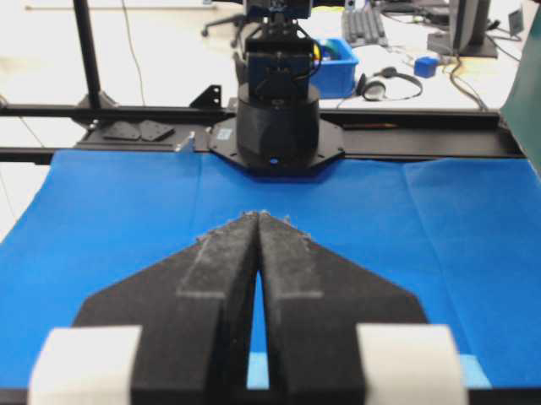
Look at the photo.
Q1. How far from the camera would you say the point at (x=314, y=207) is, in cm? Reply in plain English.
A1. The depth of the point at (x=314, y=207) is 66.6 cm.

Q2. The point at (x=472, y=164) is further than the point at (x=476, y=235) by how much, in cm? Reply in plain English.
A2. The extra depth of the point at (x=472, y=164) over the point at (x=476, y=235) is 12.5 cm.

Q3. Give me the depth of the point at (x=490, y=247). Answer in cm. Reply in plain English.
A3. The distance from the camera to the point at (x=490, y=247) comes out to 60.9 cm.

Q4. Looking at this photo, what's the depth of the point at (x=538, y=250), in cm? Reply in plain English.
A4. The point at (x=538, y=250) is at a depth of 60.6 cm.

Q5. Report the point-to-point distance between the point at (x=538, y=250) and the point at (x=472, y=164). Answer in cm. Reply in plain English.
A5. In the real scene, the point at (x=538, y=250) and the point at (x=472, y=164) are separated by 18.1 cm, point to point.

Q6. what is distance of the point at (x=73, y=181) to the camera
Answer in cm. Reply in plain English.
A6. The scene depth at the point at (x=73, y=181) is 71.5 cm.

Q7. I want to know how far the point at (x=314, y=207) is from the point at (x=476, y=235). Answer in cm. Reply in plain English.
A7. The point at (x=314, y=207) and the point at (x=476, y=235) are 18.8 cm apart.

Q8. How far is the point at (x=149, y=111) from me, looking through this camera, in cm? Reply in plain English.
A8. The estimated depth of the point at (x=149, y=111) from the camera is 86.6 cm.

